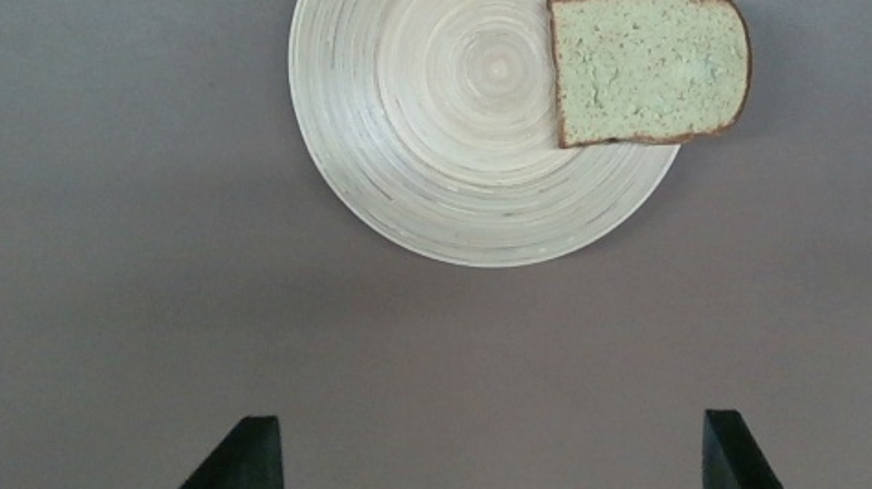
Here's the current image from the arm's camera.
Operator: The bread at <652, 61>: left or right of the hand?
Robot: Right for the bread at <652, 61>.
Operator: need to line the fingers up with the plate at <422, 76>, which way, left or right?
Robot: That's left.
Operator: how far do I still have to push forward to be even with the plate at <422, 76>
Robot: About 40.2cm.
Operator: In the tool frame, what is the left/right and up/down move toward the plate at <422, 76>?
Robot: Move the gripper 8.3cm to the left and 9.0cm up.
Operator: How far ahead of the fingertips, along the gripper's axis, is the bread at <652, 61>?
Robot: That'd be 36.0cm.
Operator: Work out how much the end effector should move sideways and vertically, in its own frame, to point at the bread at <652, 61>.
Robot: Go 9.0cm to the right and 10.0cm up.
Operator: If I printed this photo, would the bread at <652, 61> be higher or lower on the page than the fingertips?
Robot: The bread at <652, 61> is higher in the photo.
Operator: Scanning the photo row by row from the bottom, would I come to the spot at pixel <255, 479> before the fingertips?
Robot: Yes.
